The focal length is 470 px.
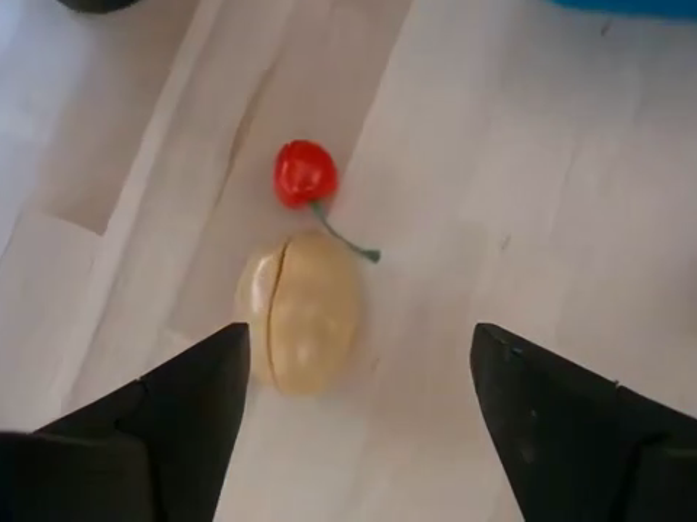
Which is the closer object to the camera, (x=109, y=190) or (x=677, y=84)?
(x=677, y=84)

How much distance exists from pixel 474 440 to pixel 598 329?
0.188 feet

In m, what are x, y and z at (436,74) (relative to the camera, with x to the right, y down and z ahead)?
(0.034, -0.074, 0.188)

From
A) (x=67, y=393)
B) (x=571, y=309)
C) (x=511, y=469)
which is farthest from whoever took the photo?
(x=67, y=393)

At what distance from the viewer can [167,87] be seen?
0.206m

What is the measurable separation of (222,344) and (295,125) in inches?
5.03

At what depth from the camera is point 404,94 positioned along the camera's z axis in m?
0.189

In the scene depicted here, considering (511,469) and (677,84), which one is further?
(677,84)

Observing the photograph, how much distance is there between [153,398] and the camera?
65 millimetres

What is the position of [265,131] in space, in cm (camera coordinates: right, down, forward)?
(-3.5, -5.4, 19.5)

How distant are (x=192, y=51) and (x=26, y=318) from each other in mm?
140

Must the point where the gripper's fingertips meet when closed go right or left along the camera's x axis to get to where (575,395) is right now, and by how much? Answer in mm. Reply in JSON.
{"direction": "right", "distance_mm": 31}

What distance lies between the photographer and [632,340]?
0.536 ft

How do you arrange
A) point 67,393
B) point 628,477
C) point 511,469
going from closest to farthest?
point 628,477
point 511,469
point 67,393

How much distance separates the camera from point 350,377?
0.574 ft

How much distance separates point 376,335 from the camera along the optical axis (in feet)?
0.577

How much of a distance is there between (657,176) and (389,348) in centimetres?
11.2

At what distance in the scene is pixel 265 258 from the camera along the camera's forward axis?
5.90 inches

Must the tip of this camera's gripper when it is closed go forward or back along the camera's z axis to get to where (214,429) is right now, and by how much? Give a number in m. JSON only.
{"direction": "back", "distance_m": 0.031}

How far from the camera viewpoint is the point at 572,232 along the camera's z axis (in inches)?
6.76

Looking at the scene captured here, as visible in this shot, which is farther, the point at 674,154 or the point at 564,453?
the point at 674,154

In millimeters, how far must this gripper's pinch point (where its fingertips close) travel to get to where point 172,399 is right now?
53

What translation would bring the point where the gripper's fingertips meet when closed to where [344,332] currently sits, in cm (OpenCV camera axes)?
(-0.5, 0.3, 4.5)

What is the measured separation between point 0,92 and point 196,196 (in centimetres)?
12.3

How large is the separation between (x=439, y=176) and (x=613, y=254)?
0.218ft

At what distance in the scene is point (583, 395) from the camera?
0.237 ft

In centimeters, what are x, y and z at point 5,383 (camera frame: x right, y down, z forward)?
(-15.1, 5.4, 19.6)
